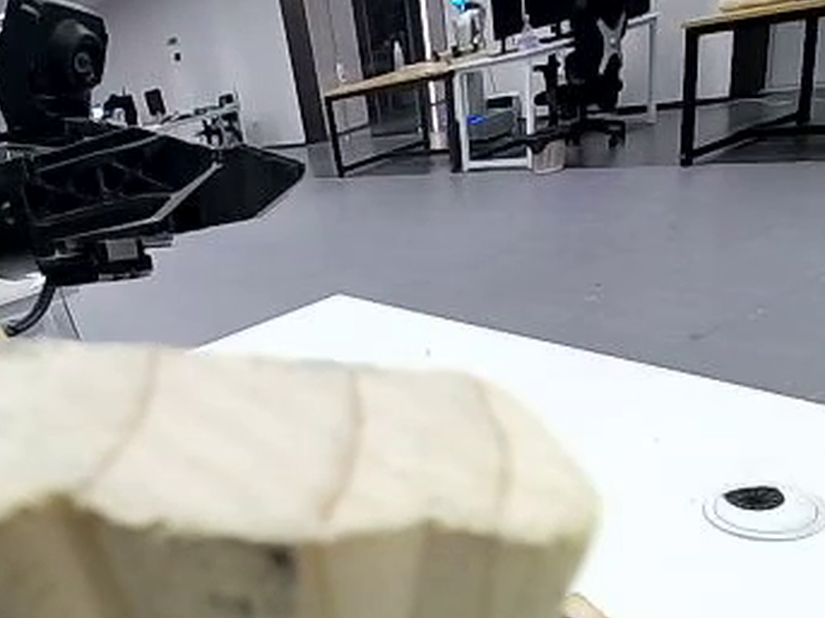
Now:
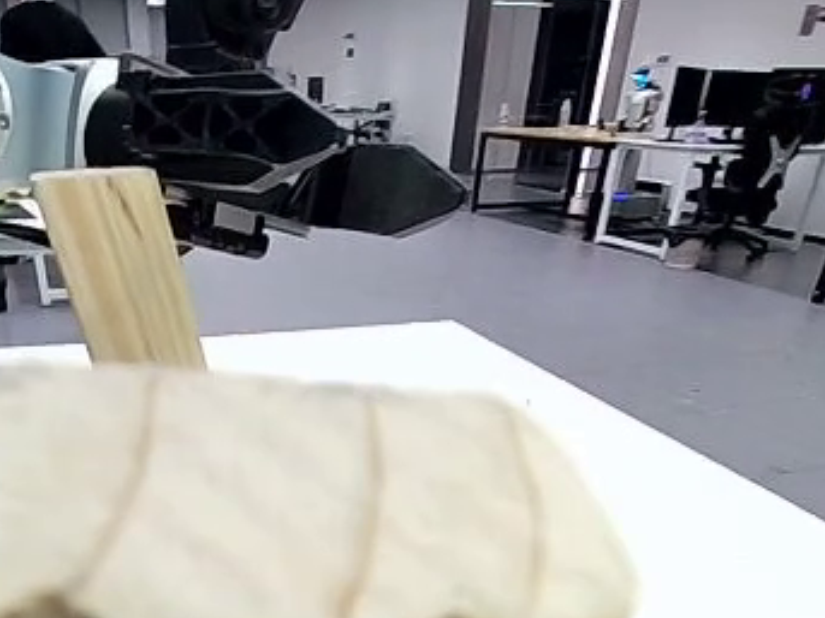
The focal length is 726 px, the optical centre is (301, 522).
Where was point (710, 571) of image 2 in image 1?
[630, 462]
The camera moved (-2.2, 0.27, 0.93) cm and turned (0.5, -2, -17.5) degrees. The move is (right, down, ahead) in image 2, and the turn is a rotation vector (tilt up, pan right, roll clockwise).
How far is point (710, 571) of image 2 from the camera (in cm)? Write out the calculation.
Same point in image 1: (630, 462)
Lens distortion: small
Without the rotation = (630, 462) rotated by (-0.5, 2, 17.5) degrees = (663, 575)
Shift in x = 663 - 710 = -47 px
Pixels from centre = 663 - 301 = 362 px
Depth = (focal length * move right - pixels from centre * move ahead) / shift = (726 * (-2.2) - 362 * 0.93) / (-47) = (-1597.2 - 336.66) / (-47) = -1933.86 / (-47) = 41.1 cm
